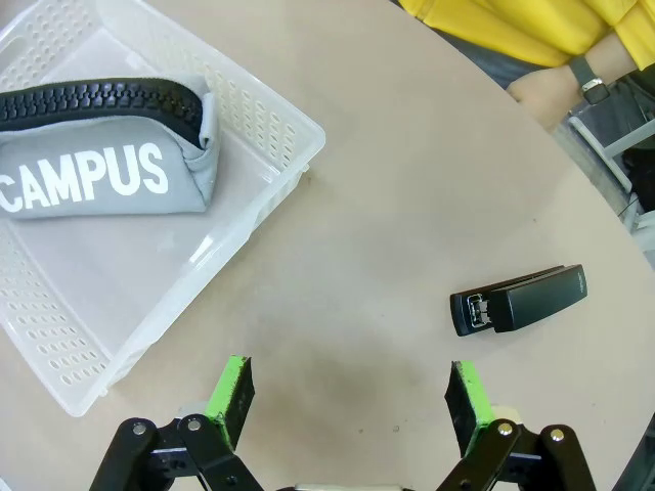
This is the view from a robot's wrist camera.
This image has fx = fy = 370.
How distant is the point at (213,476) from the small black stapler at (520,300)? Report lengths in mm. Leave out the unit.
194
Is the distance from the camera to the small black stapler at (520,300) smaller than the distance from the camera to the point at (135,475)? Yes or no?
no
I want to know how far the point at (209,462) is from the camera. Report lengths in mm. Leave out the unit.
80
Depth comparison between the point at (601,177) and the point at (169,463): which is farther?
point at (601,177)
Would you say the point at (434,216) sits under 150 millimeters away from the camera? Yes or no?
no
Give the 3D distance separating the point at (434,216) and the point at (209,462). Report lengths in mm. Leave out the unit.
220
